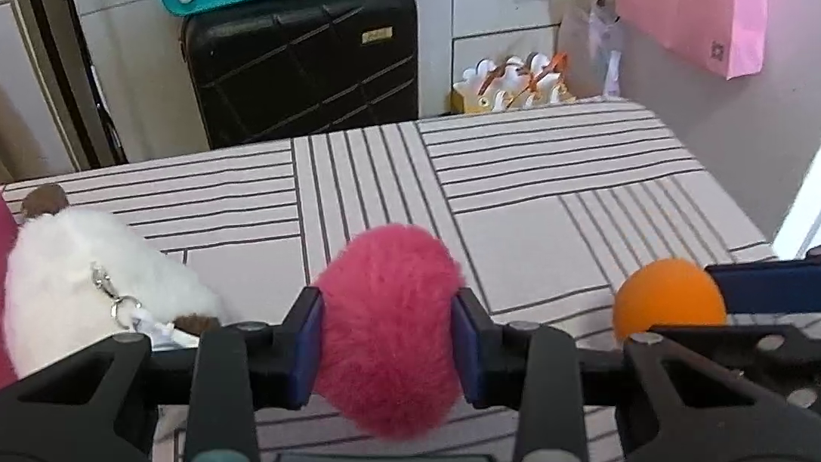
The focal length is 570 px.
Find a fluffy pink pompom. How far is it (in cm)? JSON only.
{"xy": [389, 373], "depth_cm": 13.4}
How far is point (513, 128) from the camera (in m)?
0.306
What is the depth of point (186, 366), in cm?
9.2
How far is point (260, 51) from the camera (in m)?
0.746
